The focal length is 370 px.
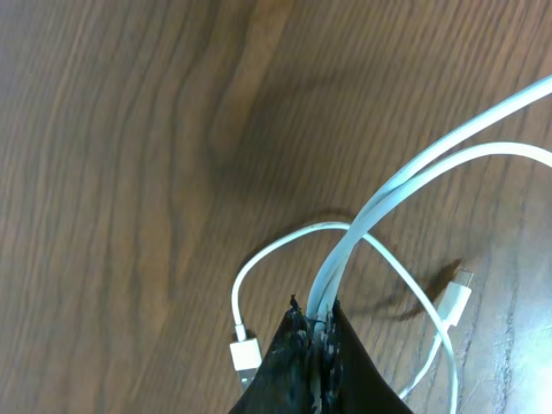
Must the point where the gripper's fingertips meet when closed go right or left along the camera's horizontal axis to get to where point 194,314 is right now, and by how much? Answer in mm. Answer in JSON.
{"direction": "left", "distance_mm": 50}

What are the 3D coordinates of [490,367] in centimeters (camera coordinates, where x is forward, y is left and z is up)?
(15.5, -9.4, -7.0)

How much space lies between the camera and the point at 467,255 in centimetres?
15.8

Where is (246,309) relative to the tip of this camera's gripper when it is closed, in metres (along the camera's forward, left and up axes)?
(0.099, 0.022, -0.018)

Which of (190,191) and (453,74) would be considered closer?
(453,74)

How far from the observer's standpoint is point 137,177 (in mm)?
216

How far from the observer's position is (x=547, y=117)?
0.15 m

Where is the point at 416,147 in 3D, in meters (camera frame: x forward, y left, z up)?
(0.165, -0.064, 0.027)

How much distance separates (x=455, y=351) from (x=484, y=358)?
1.2 cm

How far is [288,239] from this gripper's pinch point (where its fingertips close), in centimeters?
9.3

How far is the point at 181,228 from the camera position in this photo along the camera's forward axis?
20.6 cm

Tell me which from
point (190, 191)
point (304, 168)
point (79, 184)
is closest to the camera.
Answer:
point (304, 168)

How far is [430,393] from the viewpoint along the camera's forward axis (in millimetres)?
164

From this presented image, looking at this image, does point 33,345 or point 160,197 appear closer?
point 160,197

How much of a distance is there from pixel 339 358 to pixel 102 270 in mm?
192

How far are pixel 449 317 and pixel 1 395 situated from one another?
276mm

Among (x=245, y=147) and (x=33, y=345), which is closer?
(x=245, y=147)

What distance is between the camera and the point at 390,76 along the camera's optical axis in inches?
6.64

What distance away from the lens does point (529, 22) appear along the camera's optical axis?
0.489 ft

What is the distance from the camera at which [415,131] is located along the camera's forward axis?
0.542ft

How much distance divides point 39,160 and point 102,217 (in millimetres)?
59

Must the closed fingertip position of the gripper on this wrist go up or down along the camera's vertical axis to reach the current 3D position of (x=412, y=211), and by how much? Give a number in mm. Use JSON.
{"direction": "up", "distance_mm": 33}

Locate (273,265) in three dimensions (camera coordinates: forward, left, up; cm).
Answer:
(18.9, 0.1, -2.9)

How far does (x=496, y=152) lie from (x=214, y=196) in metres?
0.14

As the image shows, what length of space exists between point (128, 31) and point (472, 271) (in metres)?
0.22

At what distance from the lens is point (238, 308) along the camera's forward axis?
0.20 meters

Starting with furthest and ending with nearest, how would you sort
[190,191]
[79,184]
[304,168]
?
1. [79,184]
2. [190,191]
3. [304,168]
